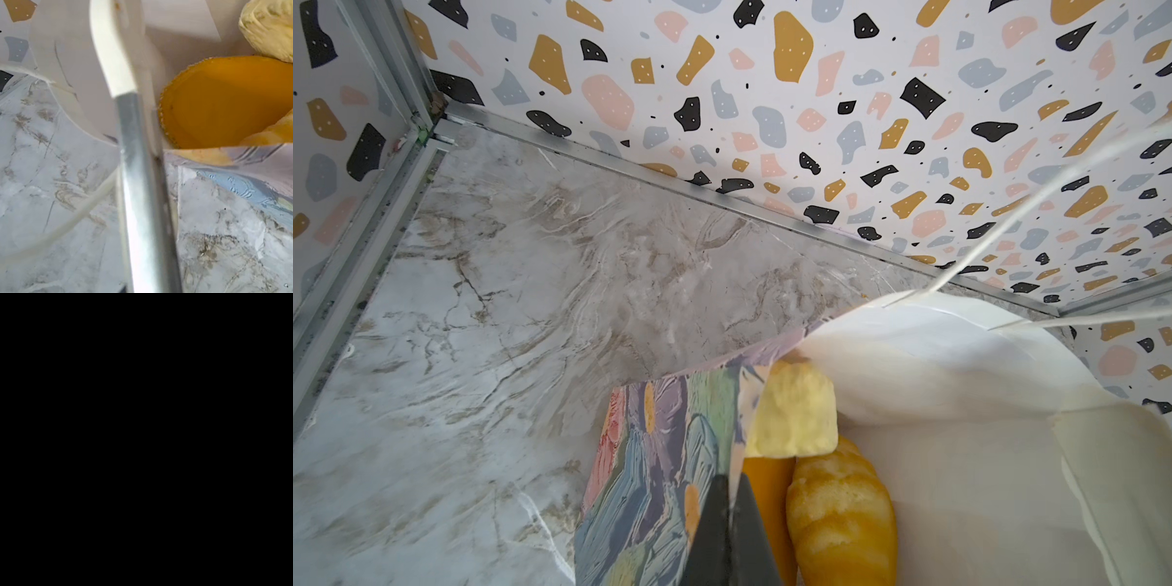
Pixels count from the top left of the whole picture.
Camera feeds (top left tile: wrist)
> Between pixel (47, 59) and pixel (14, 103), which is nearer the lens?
pixel (47, 59)
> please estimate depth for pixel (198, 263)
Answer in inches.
14.4 in
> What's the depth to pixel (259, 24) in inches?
8.5 in
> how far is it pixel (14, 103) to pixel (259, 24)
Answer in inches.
15.8 in
